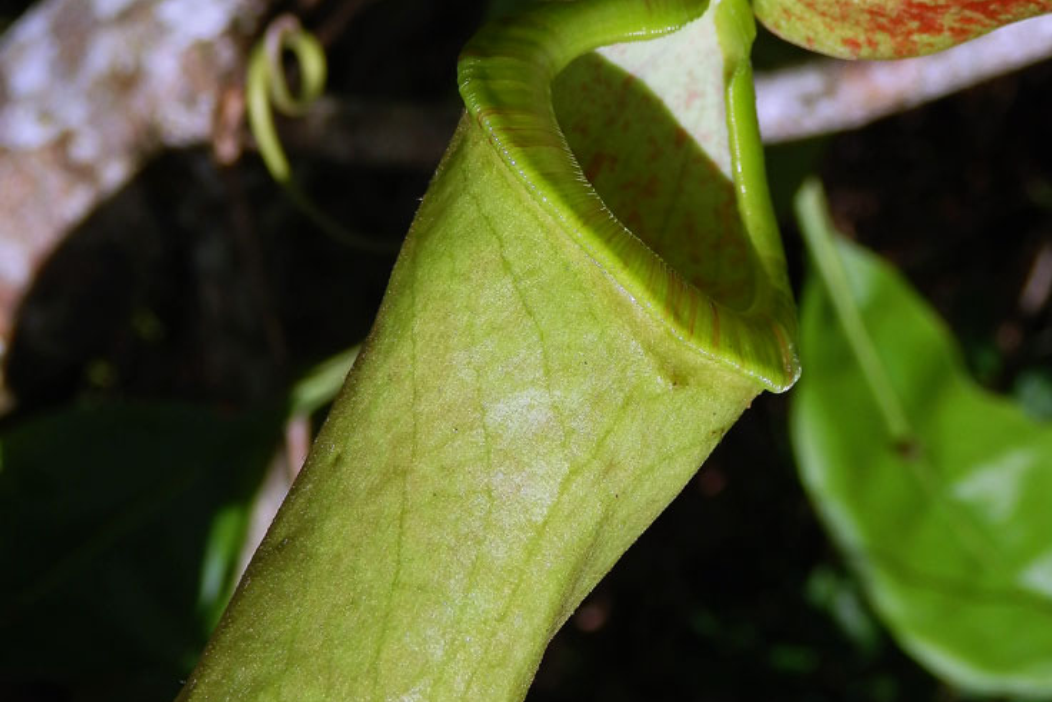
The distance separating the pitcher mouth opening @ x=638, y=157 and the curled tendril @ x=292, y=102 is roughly 0.05 meters.
